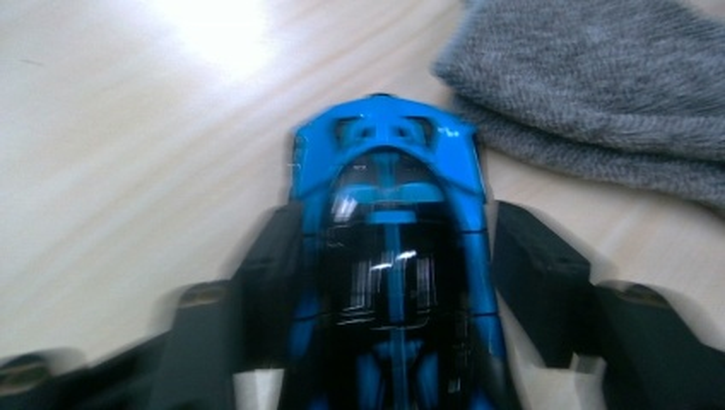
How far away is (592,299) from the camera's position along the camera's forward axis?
66 millimetres

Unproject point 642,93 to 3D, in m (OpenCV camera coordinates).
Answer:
(0.110, -0.044, 0.145)

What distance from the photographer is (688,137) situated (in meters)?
0.134

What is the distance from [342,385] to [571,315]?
0.155ft

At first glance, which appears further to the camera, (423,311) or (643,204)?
(643,204)

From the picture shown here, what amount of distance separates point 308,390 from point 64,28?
8.61 inches

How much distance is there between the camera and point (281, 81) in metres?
0.171

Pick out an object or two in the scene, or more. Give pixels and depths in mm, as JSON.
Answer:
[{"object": "car", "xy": [389, 161], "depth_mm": 109}]

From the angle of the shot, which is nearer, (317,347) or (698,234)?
(317,347)

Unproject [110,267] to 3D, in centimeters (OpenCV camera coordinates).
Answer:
(-9.1, 2.2, 13.3)

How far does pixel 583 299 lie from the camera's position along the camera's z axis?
67 millimetres

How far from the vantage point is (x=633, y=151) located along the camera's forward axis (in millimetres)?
141

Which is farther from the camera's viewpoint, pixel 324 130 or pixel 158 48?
pixel 158 48

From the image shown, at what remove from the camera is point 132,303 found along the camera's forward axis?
0.420ft

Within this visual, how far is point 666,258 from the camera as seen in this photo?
0.443ft

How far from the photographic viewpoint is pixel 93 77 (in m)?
0.172

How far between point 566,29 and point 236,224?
0.524 ft

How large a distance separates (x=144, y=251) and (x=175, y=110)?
6.6 centimetres
